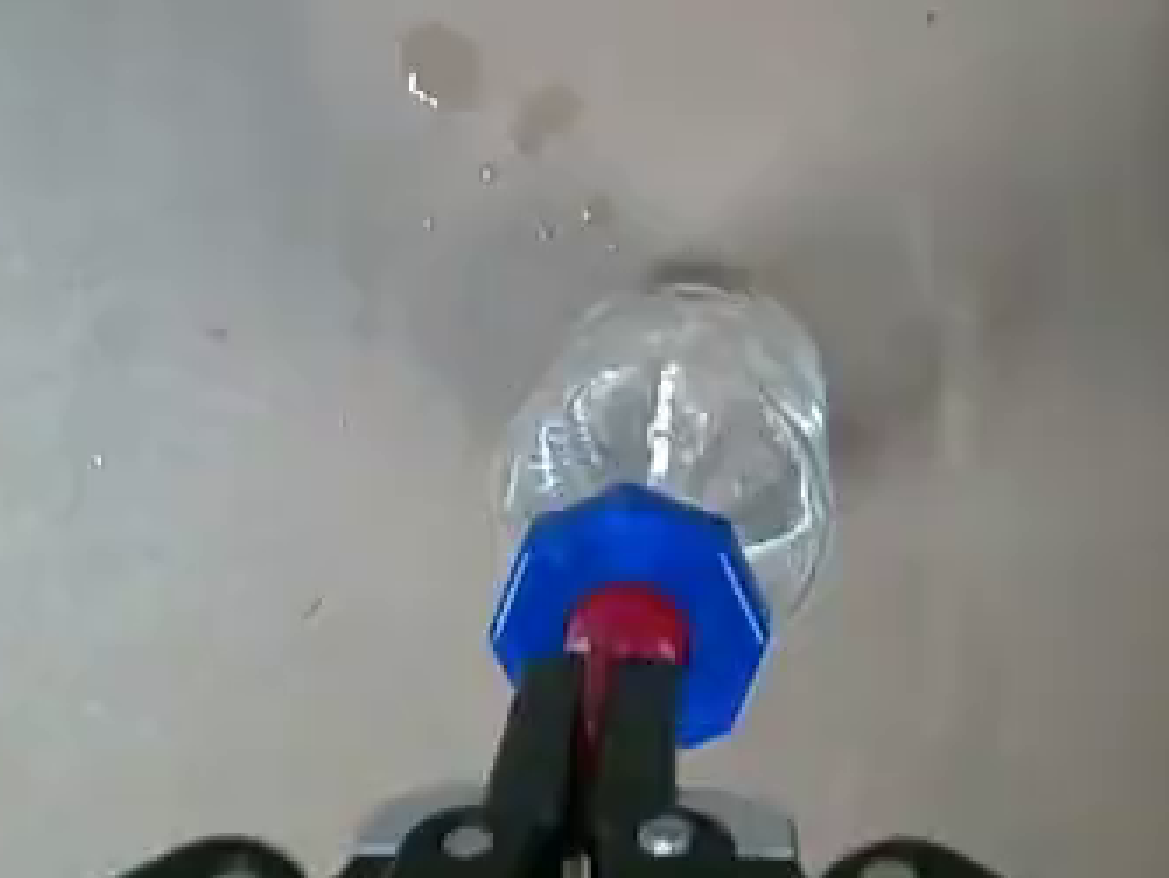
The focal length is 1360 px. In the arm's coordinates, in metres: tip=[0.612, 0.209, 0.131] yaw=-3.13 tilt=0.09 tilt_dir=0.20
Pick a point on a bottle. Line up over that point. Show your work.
Bottle: at (684, 421)
Going straight down, the gripper lands at: (695, 436)
Offset right in the picture ≈ 0.003 m
Offset up in the picture ≈ 0.019 m
Picture right, in the arm's axes = (cos(yaw), sin(yaw)) = (cos(-3.13), sin(-3.13)) = (-1.000, -0.012)
Picture up, in the arm's axes = (-sin(yaw), cos(yaw)) = (0.012, -1.000)
Move = offset right × picture right + offset up × picture up = 0.003 × (-1.000, -0.012) + 0.019 × (0.012, -1.000) = (-0.003, -0.019) m
Target = tip + move = (0.612, 0.209) + (-0.003, -0.019) = (0.609, 0.190) m
Distance to move = √((-0.003)² + (-0.019)²) = 0.019 m
Lined up before the move (within 0.02 m)? 0.019 < 0.02, so yes
